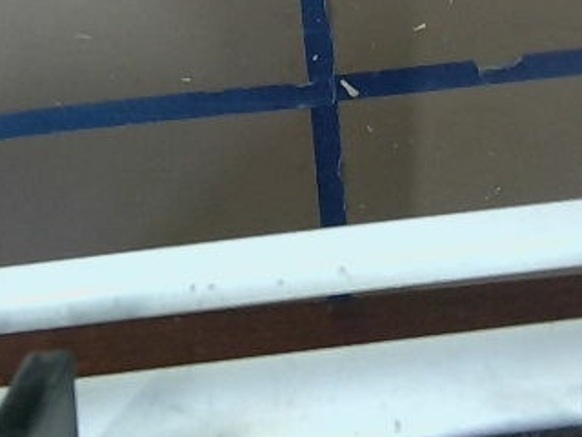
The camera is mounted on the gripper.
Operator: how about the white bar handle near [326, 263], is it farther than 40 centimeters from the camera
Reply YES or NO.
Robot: NO
